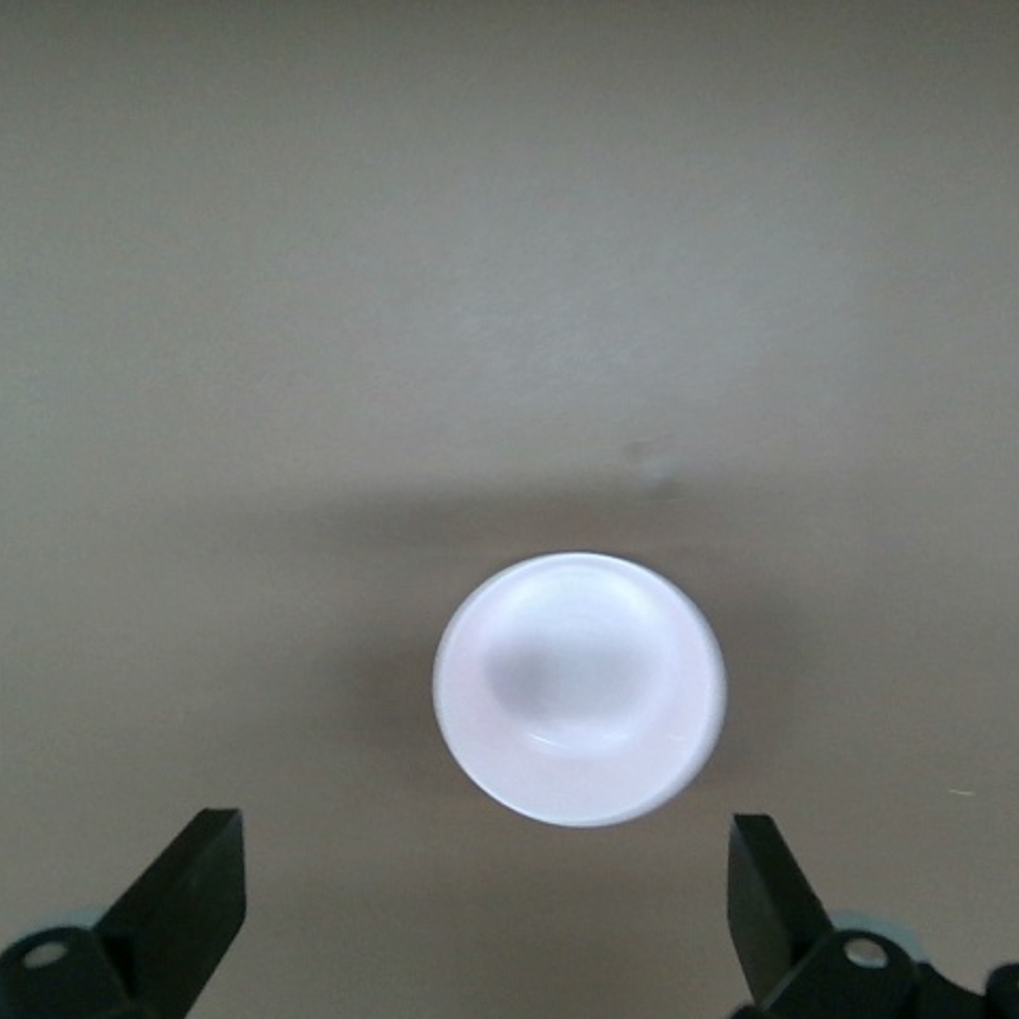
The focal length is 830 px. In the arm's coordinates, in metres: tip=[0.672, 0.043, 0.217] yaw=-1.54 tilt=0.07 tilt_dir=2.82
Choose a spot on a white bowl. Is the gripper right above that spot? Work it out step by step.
White bowl: pixel (580, 667)
Spot straight below the gripper: (531, 578)
Error right in the image ≈ 0.022 m
Error up in the image ≈ -0.044 m
Image right, in the arm's axes = (cos(yaw), sin(yaw)) = (cos(-1.54), sin(-1.54)) = (0.031, -1.000)
Image up, in the arm's axes = (-sin(yaw), cos(yaw)) = (1.000, 0.031)
Move = error right * image right + error up * image up = 0.022 * (0.031, -1.000) + (-0.044) * (1.000, 0.031) = (-0.043, -0.023) m
Target = tip + move = (0.672, 0.043) + (-0.043, -0.023) = (0.629, 0.020) m
Distance to move = sqrt((-0.043)^2 + (-0.023)^2) = 0.049 m
Lined up (within 0.02 m)? 0.049 >= 0.02, so no
